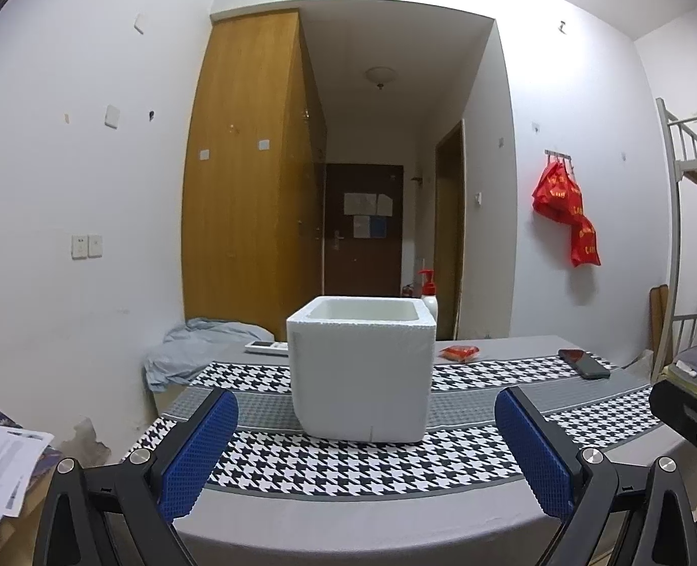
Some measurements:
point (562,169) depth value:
53.5 inches
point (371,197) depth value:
161.1 inches
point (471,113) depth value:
78.3 inches
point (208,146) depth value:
61.0 inches
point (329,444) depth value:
14.4 inches
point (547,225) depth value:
58.1 inches
